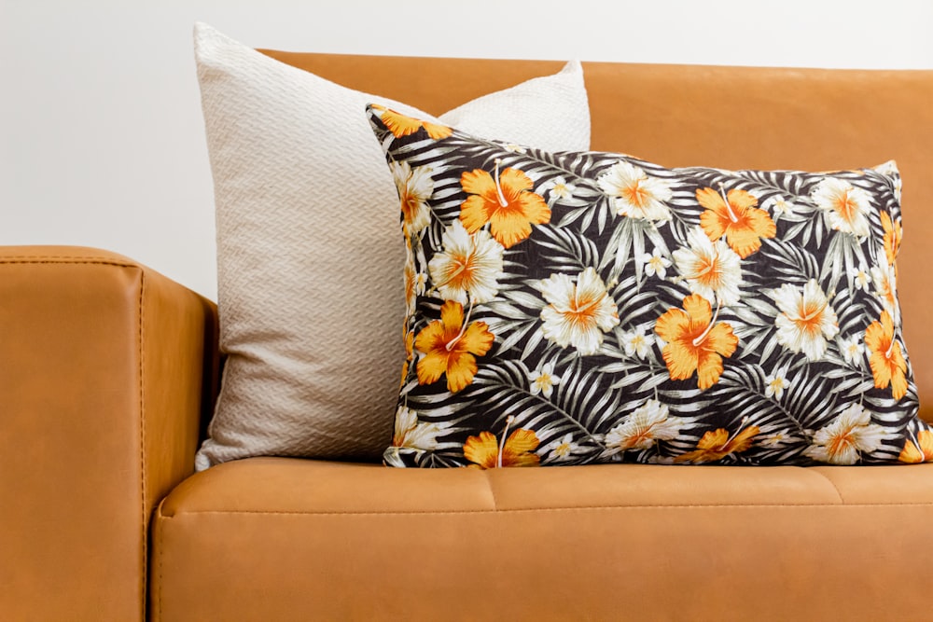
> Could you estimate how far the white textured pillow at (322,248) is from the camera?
1.47 meters
